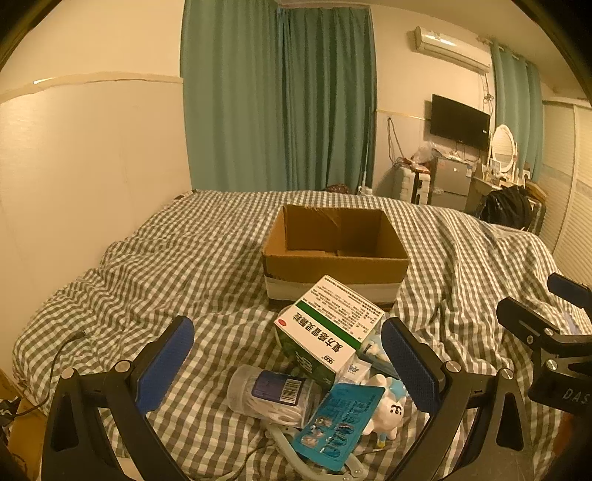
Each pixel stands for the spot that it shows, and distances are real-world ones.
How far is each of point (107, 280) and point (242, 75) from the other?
138.4 centimetres

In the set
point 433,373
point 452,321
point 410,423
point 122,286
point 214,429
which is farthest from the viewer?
point 122,286

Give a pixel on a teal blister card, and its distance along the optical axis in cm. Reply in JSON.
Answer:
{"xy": [339, 418], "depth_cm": 17.9}

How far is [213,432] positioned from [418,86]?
266.5 cm

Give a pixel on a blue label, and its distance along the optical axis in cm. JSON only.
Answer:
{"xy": [272, 392], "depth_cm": 20.2}

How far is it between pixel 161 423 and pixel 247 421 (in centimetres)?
11.1

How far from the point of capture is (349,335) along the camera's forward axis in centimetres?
18.5

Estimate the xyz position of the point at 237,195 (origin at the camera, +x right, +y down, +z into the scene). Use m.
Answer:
(-0.177, -0.205, 0.781)

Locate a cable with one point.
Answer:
[62,348]

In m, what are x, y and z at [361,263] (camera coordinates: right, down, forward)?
(0.102, 0.014, 0.305)

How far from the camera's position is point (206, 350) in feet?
0.956

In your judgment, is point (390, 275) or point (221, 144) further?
point (221, 144)

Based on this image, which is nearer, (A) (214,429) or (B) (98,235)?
(A) (214,429)

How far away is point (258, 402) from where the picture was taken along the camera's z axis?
19.8 centimetres

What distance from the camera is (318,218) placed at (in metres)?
0.468

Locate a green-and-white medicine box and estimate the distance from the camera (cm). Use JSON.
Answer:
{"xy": [328, 333], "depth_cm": 18.9}

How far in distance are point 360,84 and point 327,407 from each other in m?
2.510

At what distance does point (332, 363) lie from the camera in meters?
0.169

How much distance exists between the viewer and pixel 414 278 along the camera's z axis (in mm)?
416

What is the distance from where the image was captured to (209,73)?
835mm

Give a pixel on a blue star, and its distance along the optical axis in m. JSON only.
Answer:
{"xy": [396, 388], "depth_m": 0.197}

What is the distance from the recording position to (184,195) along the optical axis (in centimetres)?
76.1

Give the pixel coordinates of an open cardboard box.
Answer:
(335, 255)
